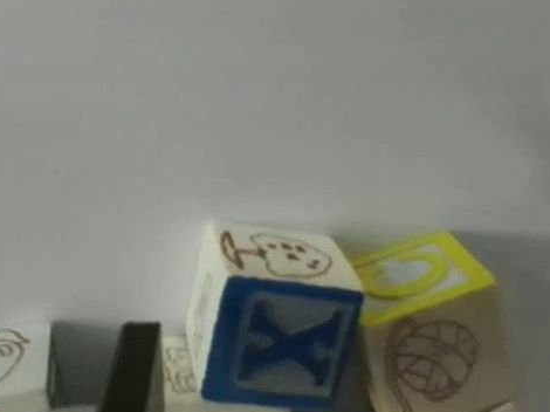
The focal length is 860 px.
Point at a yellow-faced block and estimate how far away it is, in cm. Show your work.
Pixel: (430, 320)
Endpoints: (364, 343), (499, 322)
Size in the image = √((499 − 364)² + (343 − 322)²) = 137 px
Actual size ≈ 2.9 cm
Distance from the camera = focal length × actual size ÷ size in the image = 860 × 2.9 ÷ 137 = 18.2 cm
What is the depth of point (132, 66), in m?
0.177
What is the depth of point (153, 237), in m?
0.193
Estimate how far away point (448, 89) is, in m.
0.189
